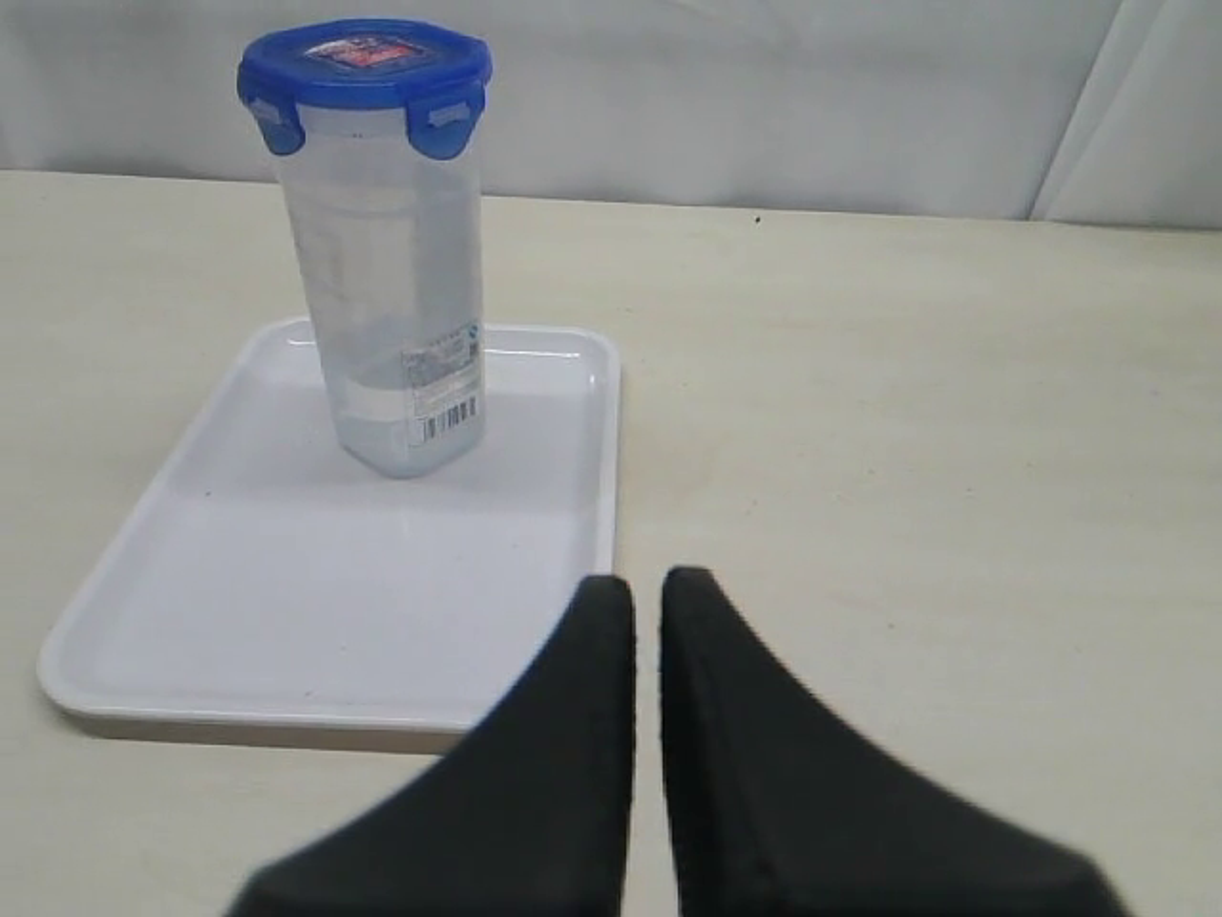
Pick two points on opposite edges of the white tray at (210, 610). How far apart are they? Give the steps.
Real size ~ 20.2 cm
Edges: (125, 524), (615, 544)
Apparent size = sqrt((615 - 125)**2 + (544 - 524)**2) = 490 px
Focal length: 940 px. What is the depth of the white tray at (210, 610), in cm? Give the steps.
Distance = focal length * real size / apparent size = 940 * 20.2 / 490 = 38.8 cm
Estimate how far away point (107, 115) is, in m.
0.702
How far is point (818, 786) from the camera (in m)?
0.067
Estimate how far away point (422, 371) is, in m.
0.400
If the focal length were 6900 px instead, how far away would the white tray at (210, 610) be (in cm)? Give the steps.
Distance = focal length * real size / apparent size = 6900 * 20.2 / 490 = 284.4 cm
